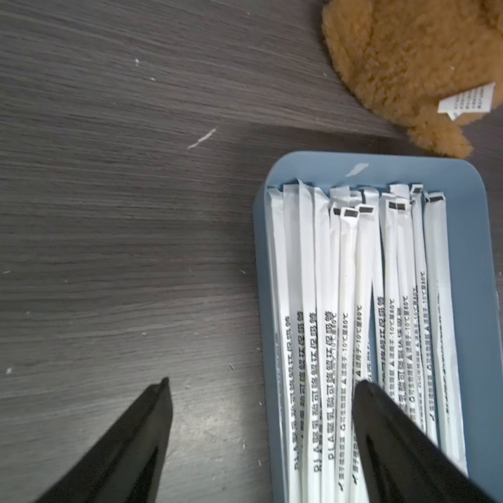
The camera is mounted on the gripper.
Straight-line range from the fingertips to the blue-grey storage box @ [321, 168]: 138 mm.
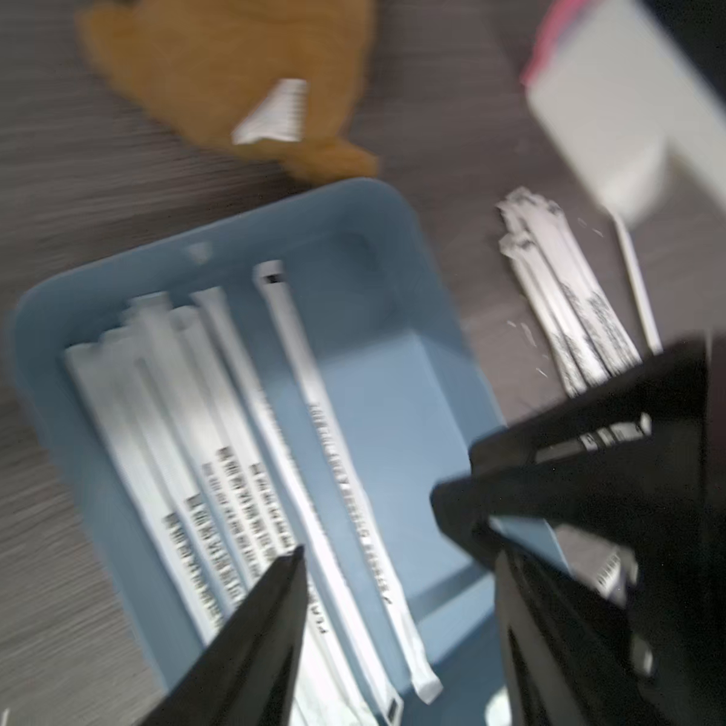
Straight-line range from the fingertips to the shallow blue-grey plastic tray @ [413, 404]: 153 mm.
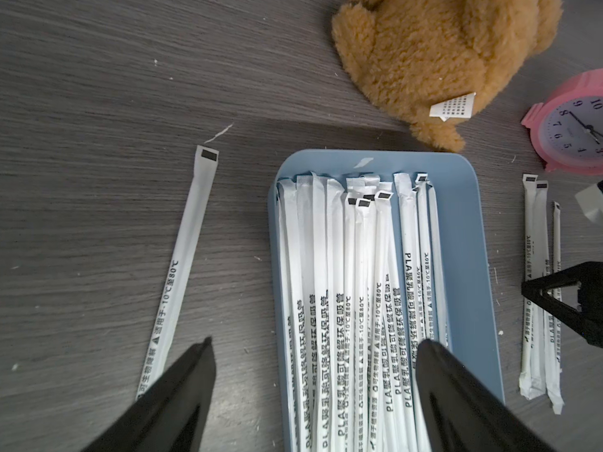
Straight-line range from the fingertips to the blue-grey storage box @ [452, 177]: 217 mm.
